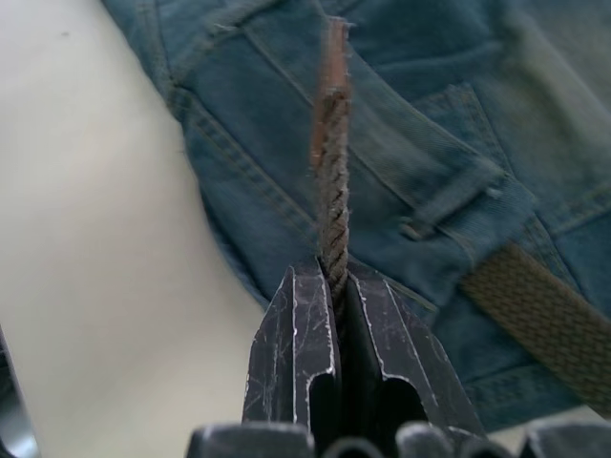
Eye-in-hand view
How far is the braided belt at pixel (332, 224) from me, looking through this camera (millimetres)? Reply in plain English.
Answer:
The braided belt at pixel (332, 224) sits about 80 mm away.
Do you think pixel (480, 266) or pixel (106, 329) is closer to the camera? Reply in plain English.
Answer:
Pixel (480, 266) is closer to the camera.
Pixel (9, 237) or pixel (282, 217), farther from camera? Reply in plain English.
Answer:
I'd go with pixel (9, 237).
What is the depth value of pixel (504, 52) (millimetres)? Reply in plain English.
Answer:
Its depth is about 196 mm.
